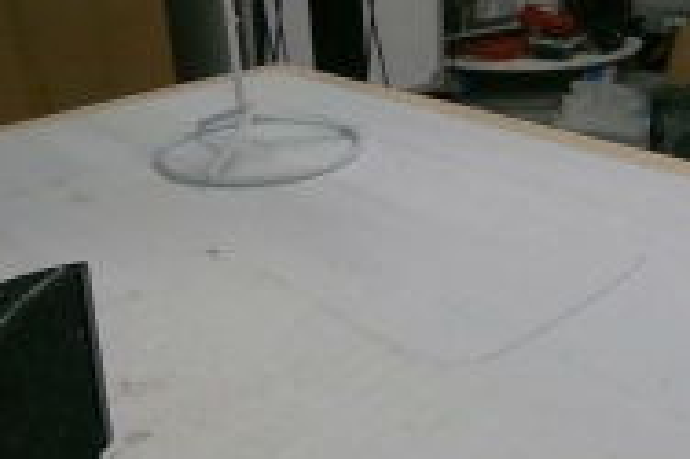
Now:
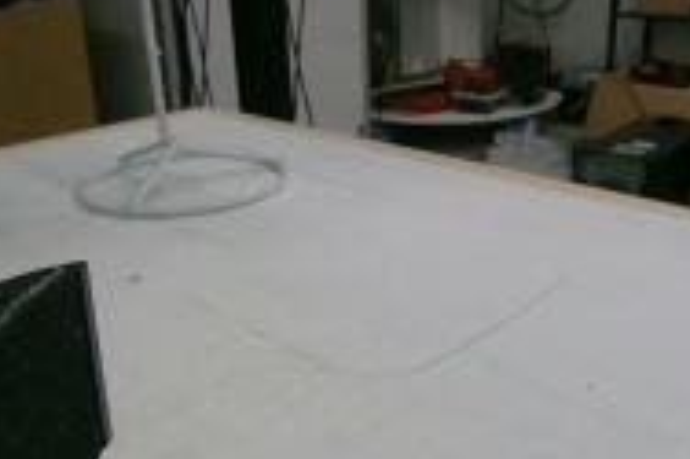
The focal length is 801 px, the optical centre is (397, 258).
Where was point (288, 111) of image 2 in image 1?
[362, 65]
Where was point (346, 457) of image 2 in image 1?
[418, 447]
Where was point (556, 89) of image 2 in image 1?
[636, 35]
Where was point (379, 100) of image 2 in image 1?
[453, 46]
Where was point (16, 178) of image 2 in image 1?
[99, 142]
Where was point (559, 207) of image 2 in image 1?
[636, 182]
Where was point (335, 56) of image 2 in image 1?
[409, 2]
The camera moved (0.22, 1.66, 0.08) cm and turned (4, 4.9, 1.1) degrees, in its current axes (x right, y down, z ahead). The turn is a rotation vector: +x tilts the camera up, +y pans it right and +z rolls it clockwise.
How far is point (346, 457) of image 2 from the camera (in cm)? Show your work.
In image 1: (418, 447)
Lens distortion: small
Without the rotation = (418, 447) rotated by (-4, -4.9, -1.1) degrees = (353, 508)
Disparity in y = 508 - 457 = 51 px
Pixels from centre = 508 - 258 = 250 px
Depth = (focal length × move down - pixels from centre × move ahead) / disparity = (801 × 1.66 - 250 × 0.08) / 51 = (1329.66 - 20) / 51 = 1309.66 / 51 = 25.7 cm
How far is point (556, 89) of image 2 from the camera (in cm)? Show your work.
In image 1: (636, 35)
Lens distortion: small
Without the rotation = (636, 35) rotated by (-4, -4.9, -1.1) degrees = (556, 95)
Disparity in y = 95 - 89 = 6 px, too small to triangulate
Estimated depth ≈ 336.7 cm
